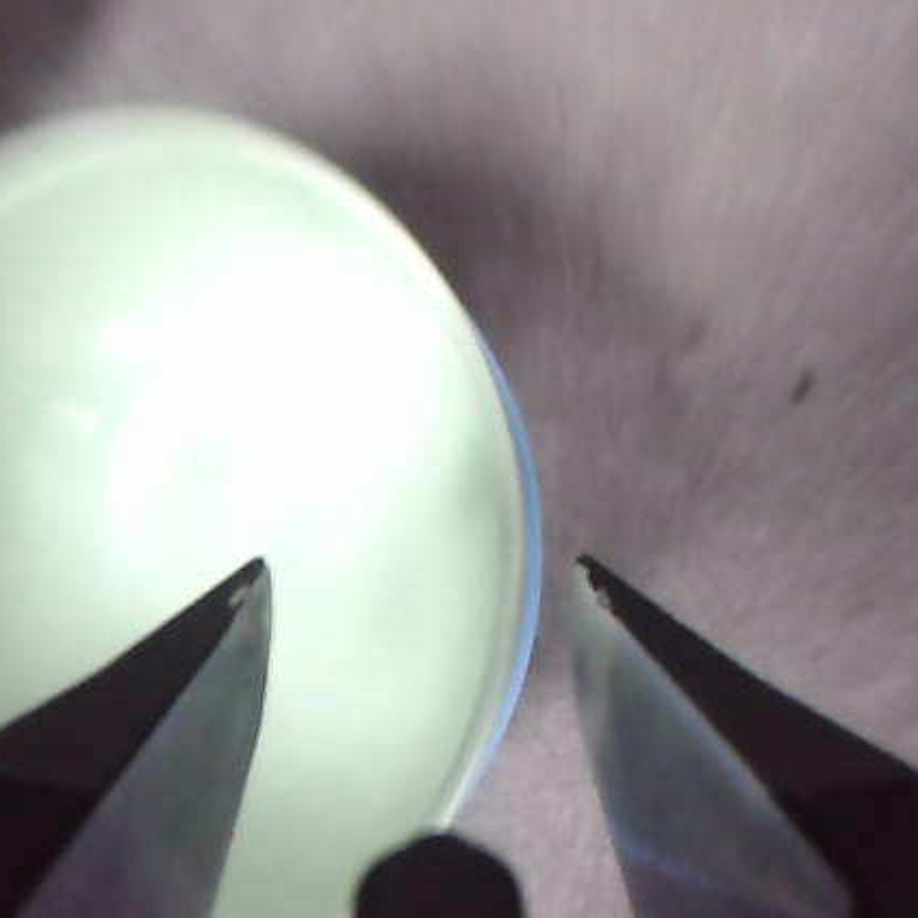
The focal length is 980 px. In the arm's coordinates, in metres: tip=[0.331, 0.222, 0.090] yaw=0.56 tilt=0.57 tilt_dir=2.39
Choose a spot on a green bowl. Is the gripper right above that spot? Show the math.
Green bowl: at (142, 354)
Spot straight below the gripper: (463, 579)
Error right in the picture ≈ -0.069 m
Error up in the picture ≈ 0.046 m
Picture right, in the arm's axes = (cos(yaw), sin(yaw)) = (cos(0.56), sin(0.56)) = (0.847, 0.531)
Picture up, in the arm's axes = (-sin(yaw), cos(yaw)) = (-0.531, 0.847)
Move = error right × picture right + error up × picture up = -0.069 × (0.847, 0.531) + 0.046 × (-0.531, 0.847) = (-0.083, 0.002) m
Goal = tip + move = (0.331, 0.222) + (-0.083, 0.002) = (0.248, 0.224) m
Length of the move = √((-0.083)² + 0.002²) = 0.083 m
Lined up (within 0.02 m)? 0.083 ≥ 0.02, so no
